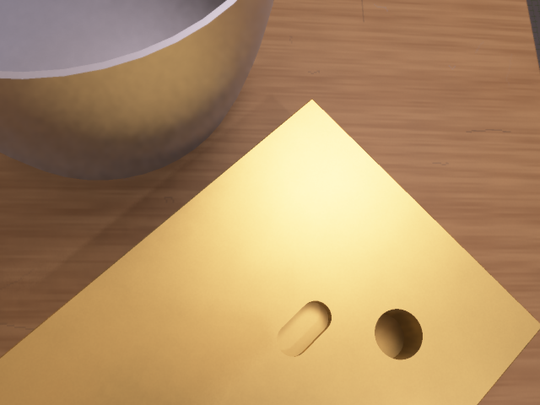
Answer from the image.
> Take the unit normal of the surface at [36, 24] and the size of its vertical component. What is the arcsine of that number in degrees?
90
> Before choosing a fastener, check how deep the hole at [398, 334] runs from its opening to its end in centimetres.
2.1
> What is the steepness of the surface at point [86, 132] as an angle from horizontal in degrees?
87
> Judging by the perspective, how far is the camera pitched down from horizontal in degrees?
72
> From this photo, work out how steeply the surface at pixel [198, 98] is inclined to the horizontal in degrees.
87
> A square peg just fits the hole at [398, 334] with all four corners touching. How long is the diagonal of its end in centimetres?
1.9
